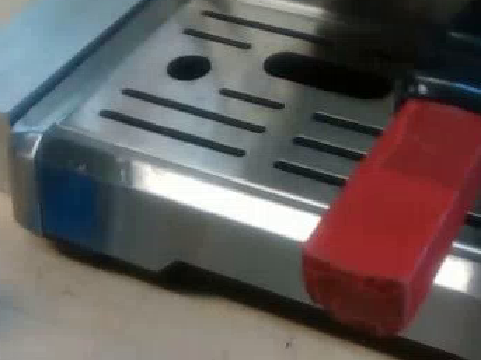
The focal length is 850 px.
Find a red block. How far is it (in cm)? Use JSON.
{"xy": [377, 250], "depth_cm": 16.4}
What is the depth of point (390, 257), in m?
0.163
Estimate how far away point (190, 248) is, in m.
0.332
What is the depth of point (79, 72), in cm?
38.5
